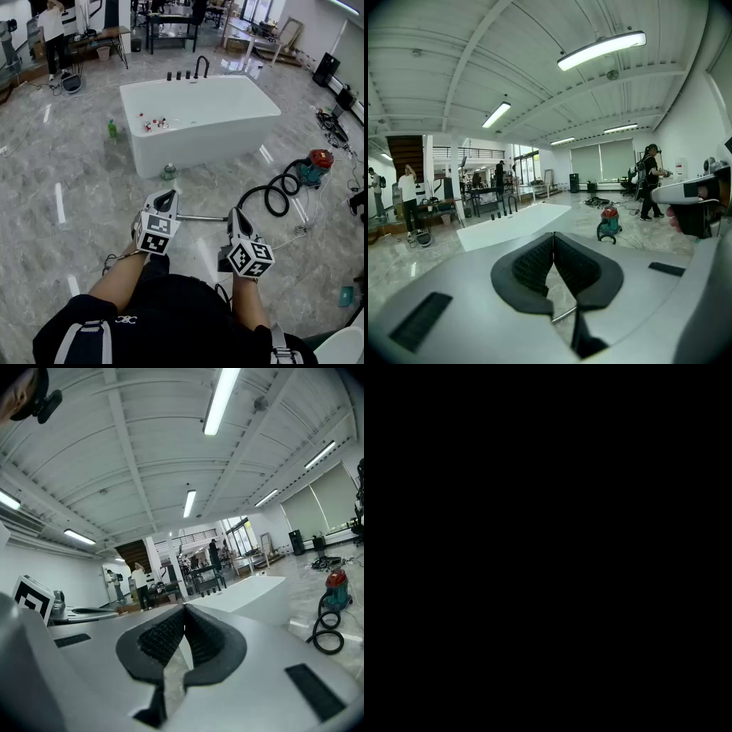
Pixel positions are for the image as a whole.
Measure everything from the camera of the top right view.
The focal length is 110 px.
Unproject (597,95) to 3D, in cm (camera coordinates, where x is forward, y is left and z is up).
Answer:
(202.8, -113.1, 210.8)

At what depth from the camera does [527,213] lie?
5.403ft

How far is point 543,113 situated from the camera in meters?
2.806

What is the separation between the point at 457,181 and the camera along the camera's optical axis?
2.756m

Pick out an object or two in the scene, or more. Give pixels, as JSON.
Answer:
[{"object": "wand", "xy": [566, 313]}]

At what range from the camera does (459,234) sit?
3.415 ft

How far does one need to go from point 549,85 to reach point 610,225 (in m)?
2.957

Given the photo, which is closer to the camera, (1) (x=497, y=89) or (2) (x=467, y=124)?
(1) (x=497, y=89)

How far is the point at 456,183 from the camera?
2.726m

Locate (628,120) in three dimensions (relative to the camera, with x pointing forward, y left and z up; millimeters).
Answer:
(2823, -2618, 2103)

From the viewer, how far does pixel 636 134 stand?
12.897 feet

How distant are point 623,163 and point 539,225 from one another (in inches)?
200.39

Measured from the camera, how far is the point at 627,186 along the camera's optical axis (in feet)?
12.987

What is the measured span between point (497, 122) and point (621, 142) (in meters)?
5.387

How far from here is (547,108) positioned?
2331 mm

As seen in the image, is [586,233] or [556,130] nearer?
[586,233]

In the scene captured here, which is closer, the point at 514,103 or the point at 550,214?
the point at 550,214

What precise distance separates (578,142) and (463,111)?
5.145 metres
